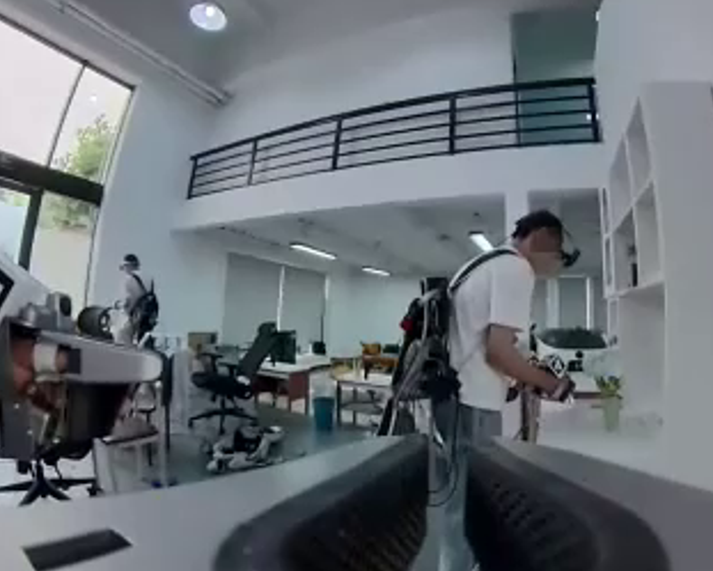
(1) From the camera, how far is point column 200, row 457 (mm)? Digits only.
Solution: 2566
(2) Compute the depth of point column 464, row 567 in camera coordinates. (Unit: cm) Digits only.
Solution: 97.4
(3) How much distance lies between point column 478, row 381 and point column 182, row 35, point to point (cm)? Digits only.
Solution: 694.1
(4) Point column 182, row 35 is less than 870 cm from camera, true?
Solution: Yes.
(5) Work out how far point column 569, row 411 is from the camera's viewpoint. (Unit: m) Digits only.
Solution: 1.189
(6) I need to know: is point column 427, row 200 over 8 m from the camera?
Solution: No.
